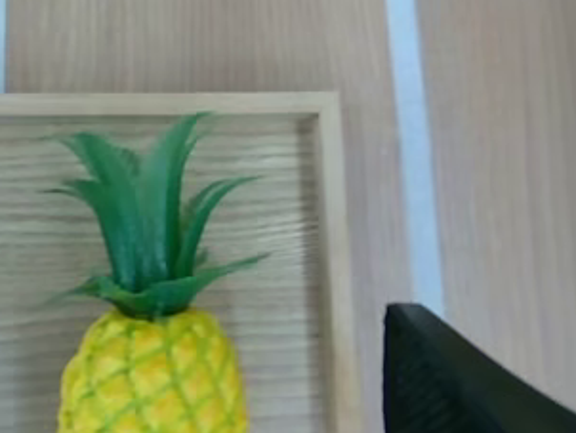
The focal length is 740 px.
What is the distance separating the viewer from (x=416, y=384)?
0.335ft

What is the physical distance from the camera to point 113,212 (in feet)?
0.733

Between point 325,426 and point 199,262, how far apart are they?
7.5 cm

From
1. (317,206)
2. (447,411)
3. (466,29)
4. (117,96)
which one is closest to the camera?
(447,411)

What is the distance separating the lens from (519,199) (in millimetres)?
305

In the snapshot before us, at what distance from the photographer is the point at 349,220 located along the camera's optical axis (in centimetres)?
29.3

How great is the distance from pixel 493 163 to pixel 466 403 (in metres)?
0.233

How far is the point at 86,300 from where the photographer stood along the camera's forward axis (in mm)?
268

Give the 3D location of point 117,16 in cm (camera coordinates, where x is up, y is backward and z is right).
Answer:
(7.9, -28.4, -6.8)

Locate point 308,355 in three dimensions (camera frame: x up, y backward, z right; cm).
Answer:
(-5.0, -27.9, 0.7)

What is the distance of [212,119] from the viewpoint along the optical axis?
273 mm

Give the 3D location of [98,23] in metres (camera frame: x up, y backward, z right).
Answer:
(0.076, -0.283, -0.075)

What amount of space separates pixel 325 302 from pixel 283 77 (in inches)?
3.54

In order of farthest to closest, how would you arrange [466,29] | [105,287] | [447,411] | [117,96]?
[466,29] > [117,96] > [105,287] > [447,411]

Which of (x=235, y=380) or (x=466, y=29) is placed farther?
(x=466, y=29)

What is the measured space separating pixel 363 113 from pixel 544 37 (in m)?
0.087

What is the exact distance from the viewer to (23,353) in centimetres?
26.3

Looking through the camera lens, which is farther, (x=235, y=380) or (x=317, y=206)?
(x=317, y=206)

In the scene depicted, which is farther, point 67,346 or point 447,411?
point 67,346

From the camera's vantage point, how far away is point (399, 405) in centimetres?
10.9

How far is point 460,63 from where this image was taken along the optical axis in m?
0.305

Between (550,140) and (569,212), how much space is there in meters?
0.031
